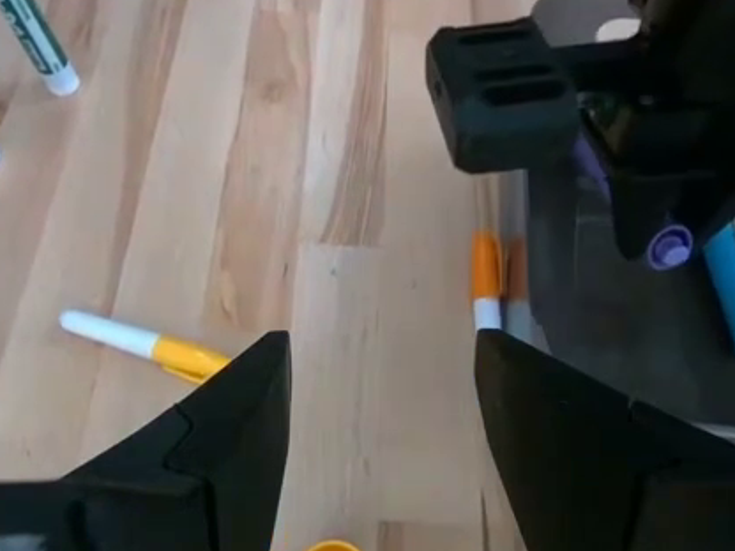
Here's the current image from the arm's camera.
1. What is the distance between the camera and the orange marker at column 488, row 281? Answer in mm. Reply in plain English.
Along the camera's viewing axis, the orange marker at column 488, row 281 is 281 millimeters out.
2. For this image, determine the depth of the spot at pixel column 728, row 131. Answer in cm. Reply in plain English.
The spot at pixel column 728, row 131 appears at a camera distance of 17.2 centimeters.
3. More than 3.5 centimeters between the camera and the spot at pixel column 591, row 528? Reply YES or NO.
YES
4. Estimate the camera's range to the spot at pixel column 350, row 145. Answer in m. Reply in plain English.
The camera is separated from the spot at pixel column 350, row 145 by 0.322 meters.
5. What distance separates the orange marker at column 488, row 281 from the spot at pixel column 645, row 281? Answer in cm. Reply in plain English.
As the crow flies, the orange marker at column 488, row 281 to the spot at pixel column 645, row 281 is 8.2 centimeters.
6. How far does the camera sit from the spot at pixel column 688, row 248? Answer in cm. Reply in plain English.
Looking through the camera, the spot at pixel column 688, row 248 is about 22.5 centimeters away.
